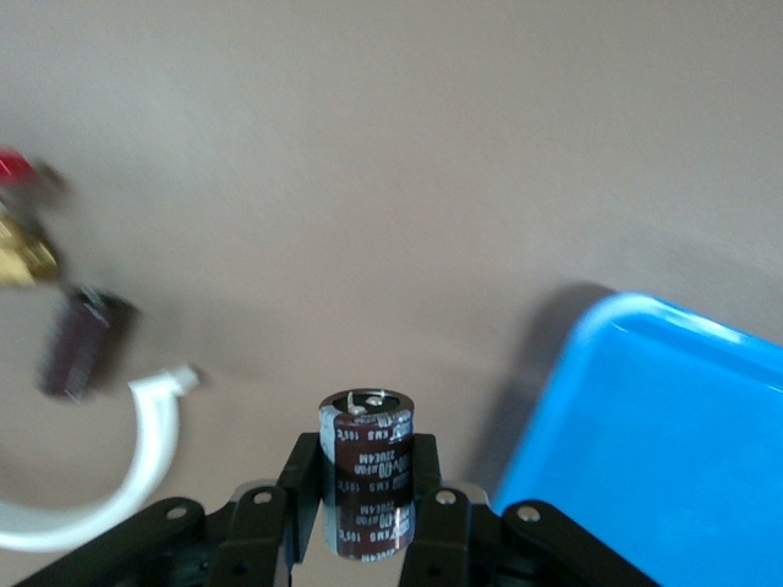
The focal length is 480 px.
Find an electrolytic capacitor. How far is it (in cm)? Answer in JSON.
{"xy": [367, 472], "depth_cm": 13.9}
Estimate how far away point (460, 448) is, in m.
0.31
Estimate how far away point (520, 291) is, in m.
0.30
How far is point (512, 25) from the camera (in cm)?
27.1
